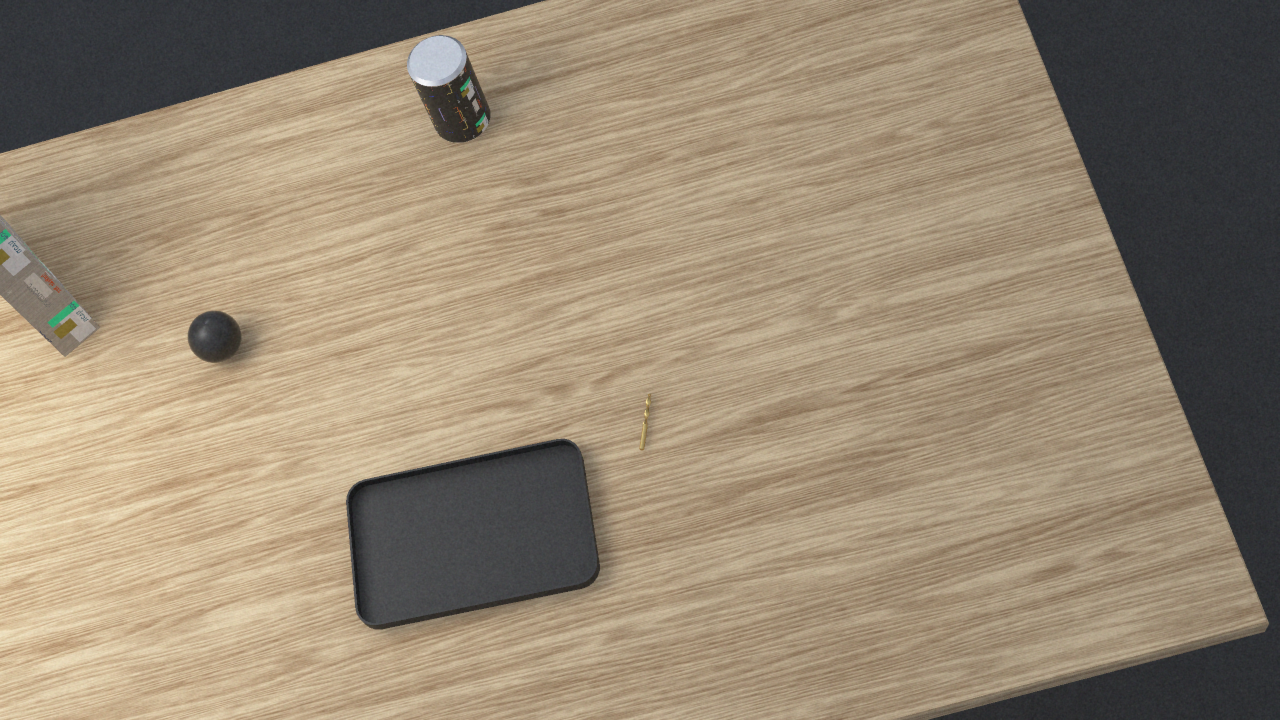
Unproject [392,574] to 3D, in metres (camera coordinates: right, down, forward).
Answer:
(-0.250, 0.216, 1.785)

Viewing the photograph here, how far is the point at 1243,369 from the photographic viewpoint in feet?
7.992

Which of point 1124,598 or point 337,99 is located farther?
point 337,99

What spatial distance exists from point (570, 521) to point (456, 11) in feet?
4.492

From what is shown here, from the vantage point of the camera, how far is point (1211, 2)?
2.695 metres

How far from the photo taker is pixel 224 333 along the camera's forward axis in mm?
1885

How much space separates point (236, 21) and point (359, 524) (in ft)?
4.687

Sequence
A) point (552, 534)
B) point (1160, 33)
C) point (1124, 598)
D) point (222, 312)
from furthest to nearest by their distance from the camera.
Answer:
1. point (1160, 33)
2. point (222, 312)
3. point (552, 534)
4. point (1124, 598)

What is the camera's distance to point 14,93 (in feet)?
9.782

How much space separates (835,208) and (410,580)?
0.594 meters

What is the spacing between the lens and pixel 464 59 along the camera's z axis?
6.239 feet

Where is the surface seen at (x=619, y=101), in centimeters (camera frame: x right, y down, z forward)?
(-2.3, -29.1, 199.2)

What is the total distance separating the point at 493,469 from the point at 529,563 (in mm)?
111

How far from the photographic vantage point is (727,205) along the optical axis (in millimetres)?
1912

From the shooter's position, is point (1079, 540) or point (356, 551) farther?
point (356, 551)

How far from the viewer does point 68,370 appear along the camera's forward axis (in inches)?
76.85

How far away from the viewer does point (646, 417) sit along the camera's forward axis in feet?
5.952
